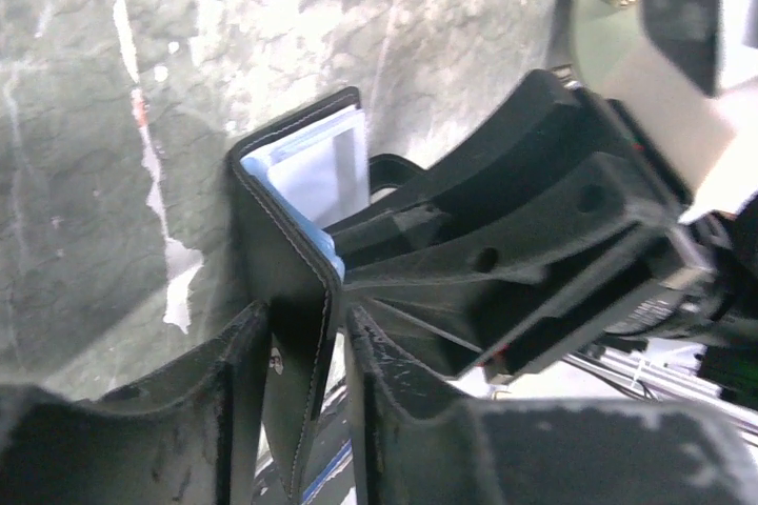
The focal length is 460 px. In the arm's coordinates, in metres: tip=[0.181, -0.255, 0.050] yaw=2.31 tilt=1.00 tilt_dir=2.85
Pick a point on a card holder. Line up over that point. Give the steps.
Card holder: pixel (285, 247)
Spot straight below the gripper: (297, 304)
Gap right in the picture ≈ 0.000 m
Gap up in the picture ≈ 0.019 m
Picture right, in the arm's axes = (cos(yaw), sin(yaw)) = (cos(2.31), sin(2.31)) = (-0.674, 0.739)
Picture up, in the arm's axes = (-sin(yaw), cos(yaw)) = (-0.739, -0.674)
Move = gap right · picture right + gap up · picture up = 0.000 · (-0.674, 0.739) + 0.019 · (-0.739, -0.674) = (-0.014, -0.013) m
New position = tip + move = (0.181, -0.255) + (-0.014, -0.013) = (0.167, -0.268) m
Distance to move = √((-0.014)² + (-0.013)²) = 0.019 m
Lined up already (within 0.02 m)? 0.019 < 0.02, so yes
